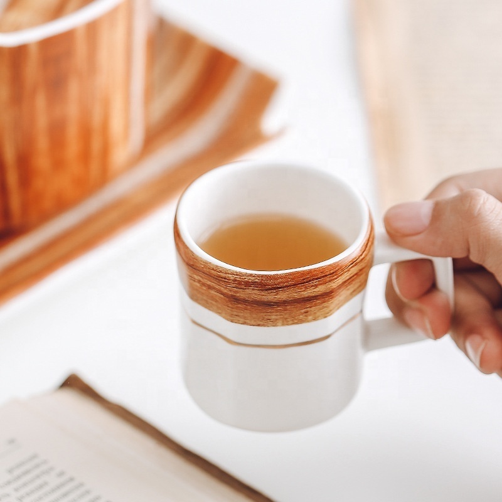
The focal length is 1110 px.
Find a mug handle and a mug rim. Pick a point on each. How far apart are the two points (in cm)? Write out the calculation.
Mug handle: at (392, 325), depth ≈ 42.7 cm
Mug rim: at (272, 164), depth ≈ 41.6 cm
Difference in the image plane ≈ 7.7 cm
Depth difference = 42.7 - 41.6 = 1.1 cm
Distance = √(difference in the image plane² + depth difference²) = √(7.7² + 1.1²) = 7.8 cm
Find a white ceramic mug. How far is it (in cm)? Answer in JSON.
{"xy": [280, 310], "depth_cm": 37.0}
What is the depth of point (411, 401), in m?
0.452
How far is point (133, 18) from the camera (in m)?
0.466
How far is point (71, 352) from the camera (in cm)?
47.1
